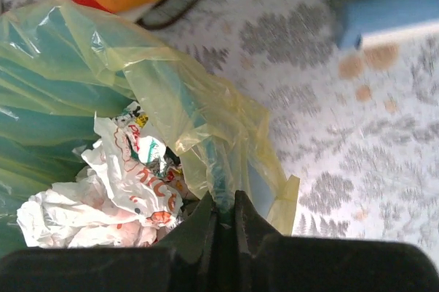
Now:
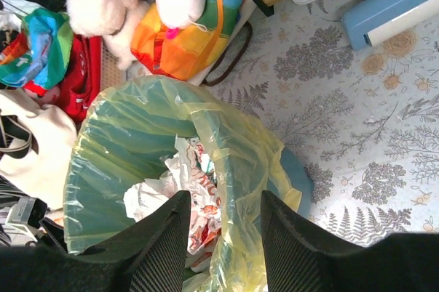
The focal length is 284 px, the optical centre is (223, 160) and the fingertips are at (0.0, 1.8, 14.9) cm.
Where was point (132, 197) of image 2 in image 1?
[33, 215]
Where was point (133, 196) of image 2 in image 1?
[34, 213]
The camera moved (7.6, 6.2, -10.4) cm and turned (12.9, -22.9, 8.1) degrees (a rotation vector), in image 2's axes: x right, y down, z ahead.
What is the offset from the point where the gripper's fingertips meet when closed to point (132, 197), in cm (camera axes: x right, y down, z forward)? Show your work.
Same point in image 1: (33, 215)
Lens distortion: small
With the camera's turn undone = (33, 215) rotated by (-12.9, 22.9, -8.1) degrees = (173, 289)
Parallax in y = 289 - 197 = 92 px
Pixels from centre = 289 - 160 = 129 px
Depth = (focal length · move down - pixels from centre · move ahead) / parallax = (284 · 6.2 - 129 · (-10.4)) / 92 = (1760.8 - (-1341.6)) / 92 = 3102.4 / 92 = 33.7 cm
Right of the camera = (x - centre x) · depth / focal length = (132 - 223) · 33.7 / 284 = -10.8 cm
Down from the camera = (y - centre y) · depth / focal length = (197 - 160) · 33.7 / 284 = 4.4 cm
From the fingertips = (right, down, depth) - fingertips = (-10.8, 4.4, 33.7) - (0.0, 1.8, 14.9) = (-10.8, 2.6, 18.8) cm
Between the fingers? no
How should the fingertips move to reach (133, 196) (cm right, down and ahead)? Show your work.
Same point in image 1: (34, 213)
Lens distortion: small
With the camera's turn undone = (34, 213) rotated by (-12.9, 22.9, -8.1) degrees = (174, 287)
Parallax in y = 287 - 196 = 91 px
Pixels from centre = 287 - 160 = 127 px
Depth = (focal length · move down - pixels from centre · move ahead) / parallax = (284 · 6.2 - 127 · (-10.4)) / 91 = (1760.8 - (-1320.8)) / 91 = 3081.6 / 91 = 33.9 cm
Right of the camera = (x - centre x) · depth / focal length = (133 - 223) · 33.9 / 284 = -10.7 cm
Down from the camera = (y - centre y) · depth / focal length = (196 - 160) · 33.9 / 284 = 4.3 cm
From the fingertips = (right, down, depth) - fingertips = (-10.7, 4.3, 33.9) - (0.0, 1.8, 14.9) = (-10.7, 2.5, 19.0) cm
Between the fingers? no
